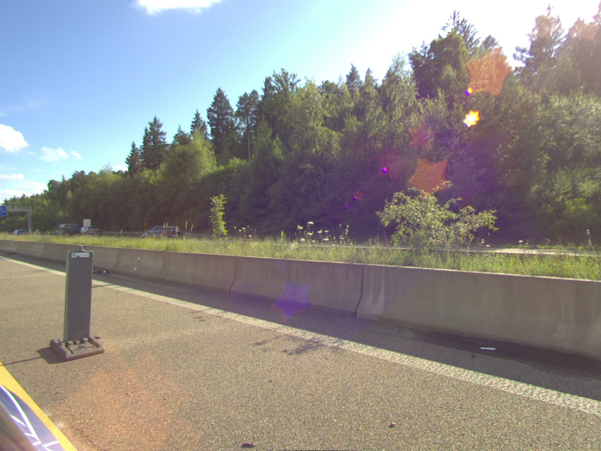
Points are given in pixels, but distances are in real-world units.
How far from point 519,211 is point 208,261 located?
77.2 ft

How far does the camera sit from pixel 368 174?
99.6ft

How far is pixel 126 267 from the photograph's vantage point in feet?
41.6

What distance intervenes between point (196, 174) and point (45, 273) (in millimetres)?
40777

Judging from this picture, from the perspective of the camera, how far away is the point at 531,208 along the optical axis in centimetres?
2435

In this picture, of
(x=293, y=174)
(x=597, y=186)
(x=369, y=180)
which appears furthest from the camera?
(x=293, y=174)

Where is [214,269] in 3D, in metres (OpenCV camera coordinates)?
(-2.06, 1.03, 9.12)

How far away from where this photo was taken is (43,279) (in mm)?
11876

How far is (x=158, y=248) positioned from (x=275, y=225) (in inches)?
1150

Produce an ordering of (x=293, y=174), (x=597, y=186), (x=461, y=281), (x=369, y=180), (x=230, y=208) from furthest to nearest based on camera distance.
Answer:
1. (x=230, y=208)
2. (x=293, y=174)
3. (x=369, y=180)
4. (x=597, y=186)
5. (x=461, y=281)

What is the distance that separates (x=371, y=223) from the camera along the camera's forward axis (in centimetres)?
3211

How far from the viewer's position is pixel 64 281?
11.3 m

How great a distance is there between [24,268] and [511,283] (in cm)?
1797

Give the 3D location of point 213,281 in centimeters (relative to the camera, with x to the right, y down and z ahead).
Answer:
(-204, 129, 896)

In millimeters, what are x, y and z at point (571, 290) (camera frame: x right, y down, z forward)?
(3051, 712, 4083)

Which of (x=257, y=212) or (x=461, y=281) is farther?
(x=257, y=212)

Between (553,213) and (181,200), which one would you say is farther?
(181,200)

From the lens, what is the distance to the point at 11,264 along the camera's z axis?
59.3 ft

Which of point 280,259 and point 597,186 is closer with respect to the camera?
point 280,259

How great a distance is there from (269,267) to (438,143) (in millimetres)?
22515

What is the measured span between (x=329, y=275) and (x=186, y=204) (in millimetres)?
49769

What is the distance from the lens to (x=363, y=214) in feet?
110

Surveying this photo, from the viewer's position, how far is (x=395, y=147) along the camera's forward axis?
92.2 feet
